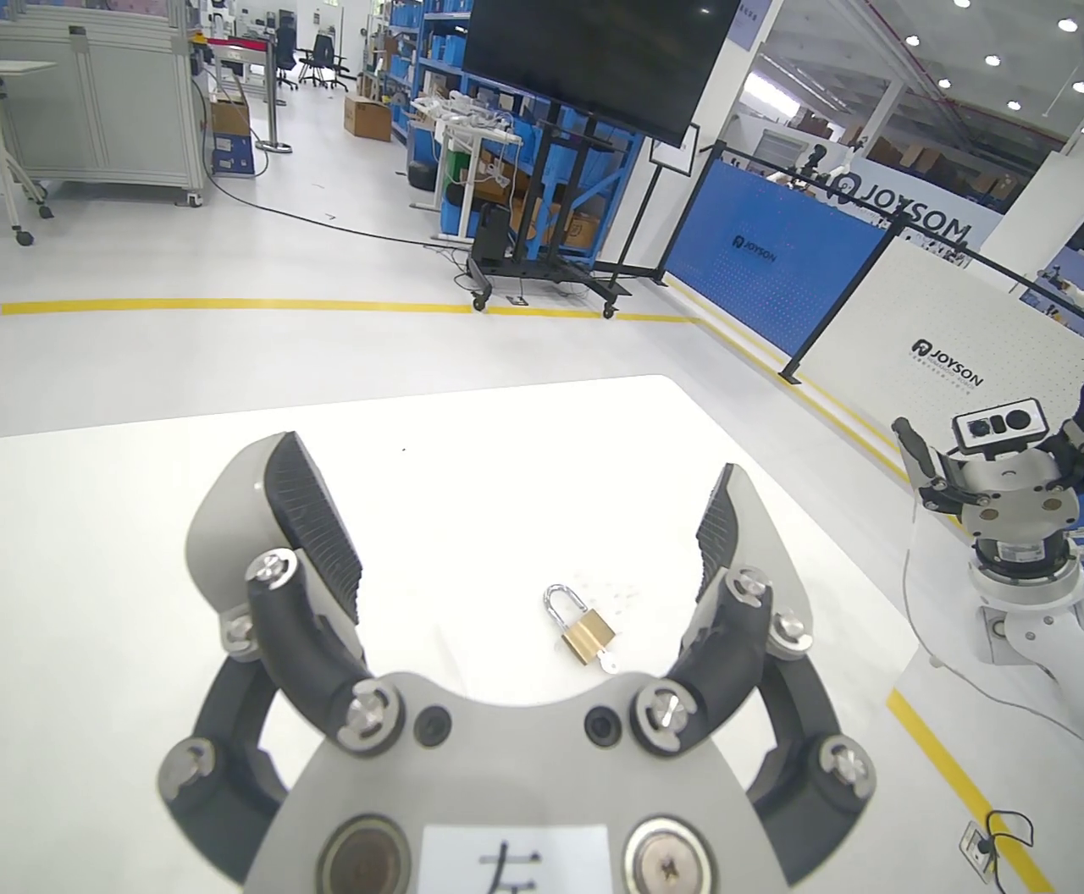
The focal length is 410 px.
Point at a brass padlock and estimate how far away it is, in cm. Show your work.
Position in the image: (589, 637)
Edge pixels: (566, 642), (600, 615)
Apparent size = sqrt((600 - 566)^2 + (642 - 615)^2) = 43 px
Physical size ≈ 4.4 cm
Distance from the camera = focal length * physical size / apparent size = 410 * 4.4 / 43 = 42.0 cm
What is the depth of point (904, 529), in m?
2.054
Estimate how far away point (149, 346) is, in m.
1.445
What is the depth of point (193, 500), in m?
0.365
